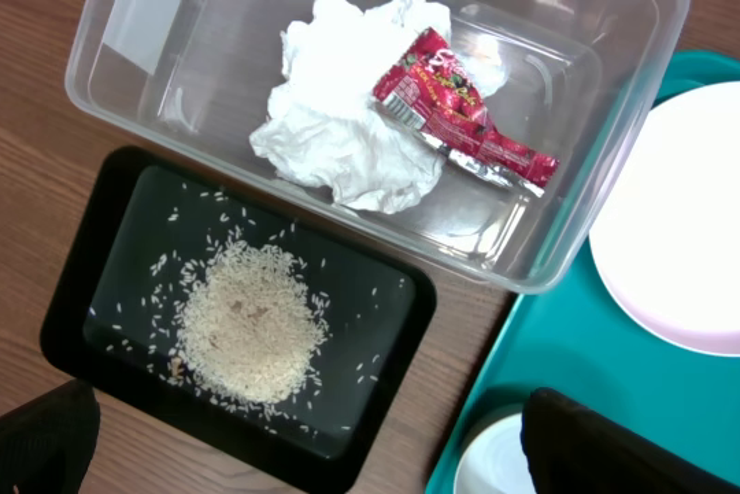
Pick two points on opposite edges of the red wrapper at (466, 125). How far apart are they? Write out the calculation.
Physical span ≈ 12.7 cm
Edges: (400, 59), (532, 191)
Apparent span = √((532 - 400)² + (191 - 59)²) = 187 px
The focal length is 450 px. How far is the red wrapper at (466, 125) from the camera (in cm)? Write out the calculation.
Depth = focal length · physical span / apparent span = 450 · 12.7 / 187 = 30.6 cm
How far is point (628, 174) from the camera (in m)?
0.320
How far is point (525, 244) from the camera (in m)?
0.336
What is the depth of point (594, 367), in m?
0.334
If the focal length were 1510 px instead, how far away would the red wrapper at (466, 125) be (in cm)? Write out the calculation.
Depth = focal length · physical span / apparent span = 1510 · 12.7 / 187 = 102.6 cm
